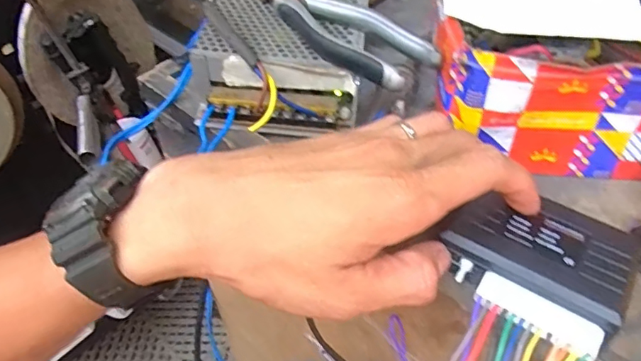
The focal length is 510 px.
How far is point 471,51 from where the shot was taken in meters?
0.270

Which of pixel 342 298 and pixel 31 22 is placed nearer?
pixel 342 298

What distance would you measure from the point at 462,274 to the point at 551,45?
0.501ft

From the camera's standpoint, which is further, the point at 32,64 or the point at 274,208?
the point at 32,64

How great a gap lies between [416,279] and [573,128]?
143mm

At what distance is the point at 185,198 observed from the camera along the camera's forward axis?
222 millimetres

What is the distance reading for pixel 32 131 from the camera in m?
0.626

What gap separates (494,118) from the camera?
291mm

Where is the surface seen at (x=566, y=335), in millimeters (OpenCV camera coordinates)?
(108, 67, 227)

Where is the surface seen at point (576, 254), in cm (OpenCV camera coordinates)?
(12.2, 3.5, 24.5)

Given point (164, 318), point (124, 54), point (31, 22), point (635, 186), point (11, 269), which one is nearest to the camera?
point (11, 269)

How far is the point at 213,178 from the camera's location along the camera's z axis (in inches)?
8.92

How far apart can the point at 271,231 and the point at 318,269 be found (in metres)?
0.026

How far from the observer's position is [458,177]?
0.741 feet

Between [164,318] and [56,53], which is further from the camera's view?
[164,318]

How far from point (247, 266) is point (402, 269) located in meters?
0.067

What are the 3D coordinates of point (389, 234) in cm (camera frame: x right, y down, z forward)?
(3.0, 2.3, 21.9)

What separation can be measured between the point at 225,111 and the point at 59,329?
6.43 inches

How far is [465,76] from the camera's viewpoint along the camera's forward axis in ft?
0.936

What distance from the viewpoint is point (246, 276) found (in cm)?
22.0

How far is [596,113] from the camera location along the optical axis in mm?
282

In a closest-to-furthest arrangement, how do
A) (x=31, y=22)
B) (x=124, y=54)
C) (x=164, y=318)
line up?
(x=31, y=22) → (x=124, y=54) → (x=164, y=318)

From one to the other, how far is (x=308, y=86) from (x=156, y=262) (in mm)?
159
